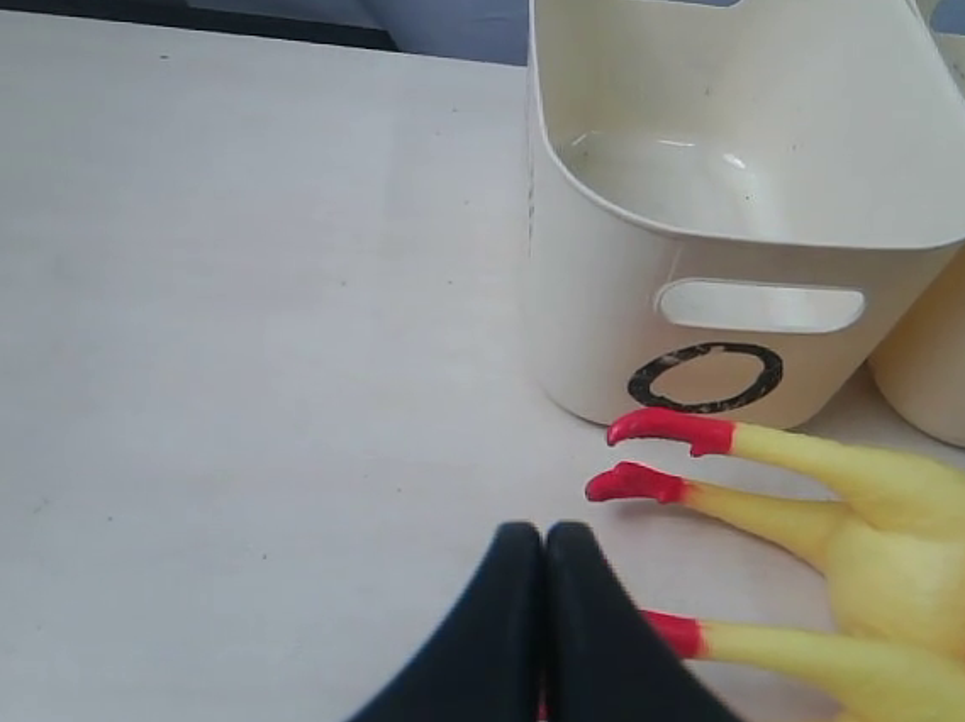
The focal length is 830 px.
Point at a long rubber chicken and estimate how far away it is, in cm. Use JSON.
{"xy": [914, 533], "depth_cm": 29.8}
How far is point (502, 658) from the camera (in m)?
0.080
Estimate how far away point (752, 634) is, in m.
0.269
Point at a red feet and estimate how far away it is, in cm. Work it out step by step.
Position in the image: (711, 438)
Edge pixels: (612, 423), (731, 438)
Span in the image = sqrt((731 - 612)^2 + (438 - 423)^2) = 120 px
Actual span: about 4.4 cm
Depth = focal length * actual span / span in the image = 830 * 4.4 / 120 = 30.4 cm
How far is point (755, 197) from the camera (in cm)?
51.4
